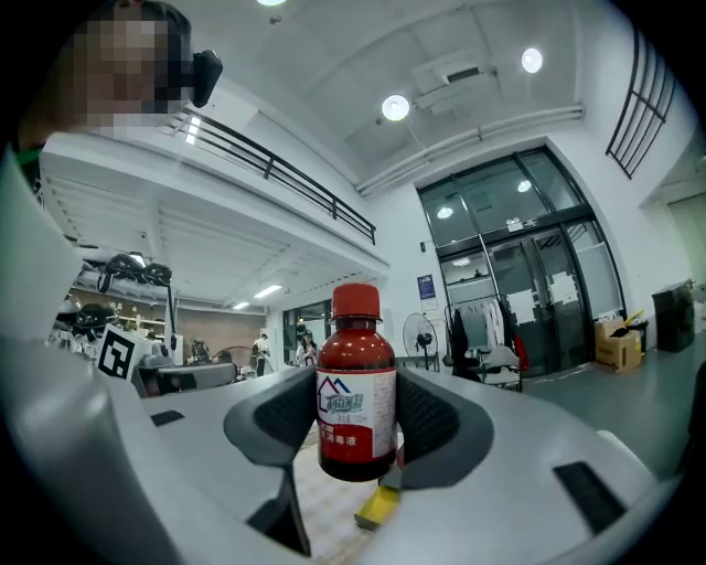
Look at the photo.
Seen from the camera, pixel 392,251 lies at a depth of 3.86 m.
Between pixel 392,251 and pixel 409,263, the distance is 0.55 m.
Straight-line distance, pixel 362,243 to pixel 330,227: 0.80 m.
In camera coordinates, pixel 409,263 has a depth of 3.56 m.
